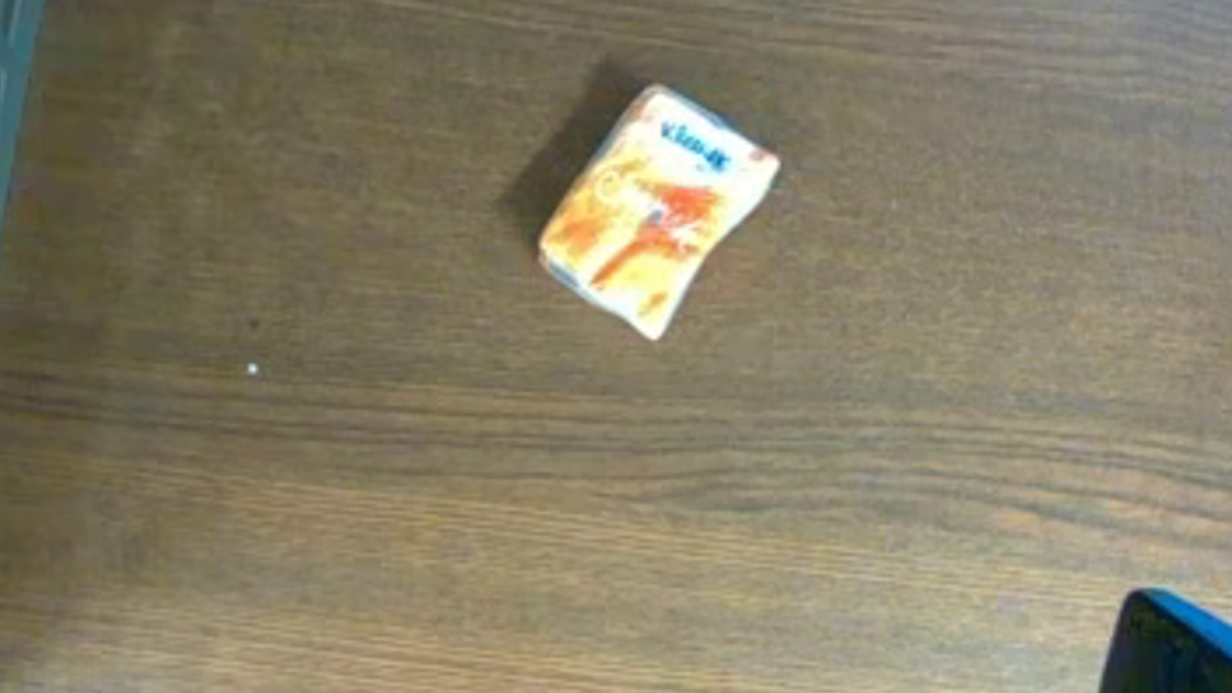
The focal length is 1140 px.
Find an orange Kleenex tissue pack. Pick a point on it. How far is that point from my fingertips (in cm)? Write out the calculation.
Where the fingertips would meet: at (541, 665), depth ≈ 9.5 cm
Orange Kleenex tissue pack: at (677, 176), depth ≈ 39.9 cm
Ahead = object depth − fingertip depth = 39.9 − 9.5 = 30.4 cm
Right of the fingertips ≈ 4.5 cm
Down from the fingertips ≈ -6.4 cm
Straight-line distance = √(ahead² + right² + down²) = √(30.4² + 4.5² + (-6.4)²) = 31.4 cm
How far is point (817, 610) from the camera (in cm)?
39.6
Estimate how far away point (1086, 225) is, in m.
0.43
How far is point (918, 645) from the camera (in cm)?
39.4
